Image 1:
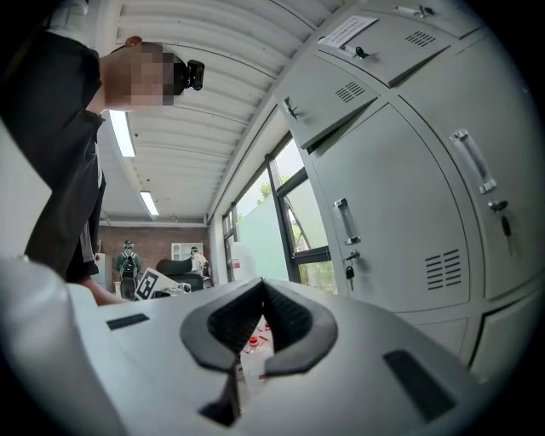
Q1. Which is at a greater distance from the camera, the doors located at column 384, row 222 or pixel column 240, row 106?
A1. pixel column 240, row 106

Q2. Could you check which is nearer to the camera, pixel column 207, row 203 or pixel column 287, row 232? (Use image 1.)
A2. pixel column 287, row 232

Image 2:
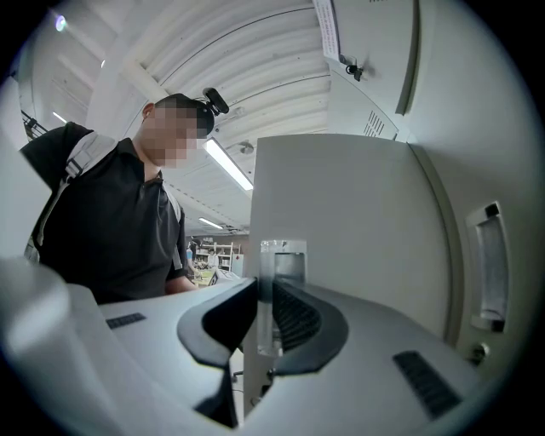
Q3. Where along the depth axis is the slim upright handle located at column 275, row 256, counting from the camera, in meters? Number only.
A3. 0.11

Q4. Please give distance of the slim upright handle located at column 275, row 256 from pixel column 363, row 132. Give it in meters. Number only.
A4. 0.37

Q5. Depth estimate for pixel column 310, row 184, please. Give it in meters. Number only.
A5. 0.11

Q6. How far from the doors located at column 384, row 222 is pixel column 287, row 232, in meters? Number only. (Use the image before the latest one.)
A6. 1.31

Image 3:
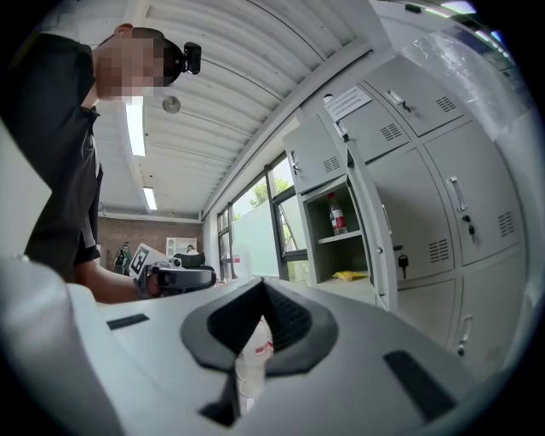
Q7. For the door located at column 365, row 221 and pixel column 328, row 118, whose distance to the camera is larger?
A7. pixel column 328, row 118

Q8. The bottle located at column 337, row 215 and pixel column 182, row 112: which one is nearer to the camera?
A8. bottle located at column 337, row 215

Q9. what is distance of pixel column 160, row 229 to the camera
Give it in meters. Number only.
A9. 3.60

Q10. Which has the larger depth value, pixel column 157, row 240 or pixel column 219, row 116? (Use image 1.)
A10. pixel column 157, row 240

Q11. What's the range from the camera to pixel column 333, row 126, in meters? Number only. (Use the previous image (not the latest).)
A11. 0.43

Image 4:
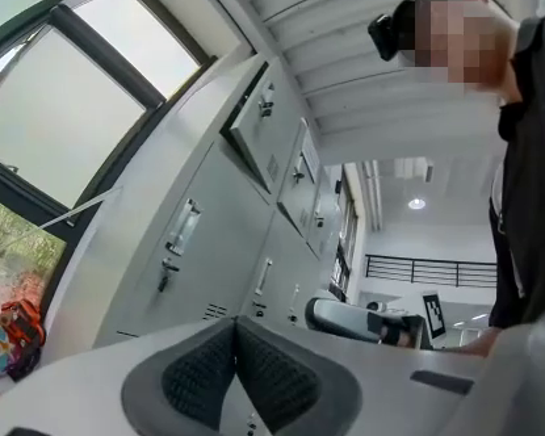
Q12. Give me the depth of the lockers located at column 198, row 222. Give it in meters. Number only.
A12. 0.37

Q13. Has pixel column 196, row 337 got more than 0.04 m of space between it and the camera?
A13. yes

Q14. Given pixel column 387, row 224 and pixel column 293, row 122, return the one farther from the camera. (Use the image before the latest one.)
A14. pixel column 293, row 122

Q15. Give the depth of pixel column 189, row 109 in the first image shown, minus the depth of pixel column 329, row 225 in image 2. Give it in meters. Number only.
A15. 1.09

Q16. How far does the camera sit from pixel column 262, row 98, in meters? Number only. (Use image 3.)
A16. 1.31

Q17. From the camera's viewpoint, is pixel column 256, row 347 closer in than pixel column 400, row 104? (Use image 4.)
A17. yes

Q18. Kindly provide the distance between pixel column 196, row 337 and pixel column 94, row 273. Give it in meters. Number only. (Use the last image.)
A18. 0.44

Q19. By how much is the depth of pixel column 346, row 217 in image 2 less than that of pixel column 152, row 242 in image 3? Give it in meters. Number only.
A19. 3.24

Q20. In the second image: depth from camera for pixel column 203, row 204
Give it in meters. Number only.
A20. 3.61

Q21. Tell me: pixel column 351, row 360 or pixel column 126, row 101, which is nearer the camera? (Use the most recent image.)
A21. pixel column 351, row 360

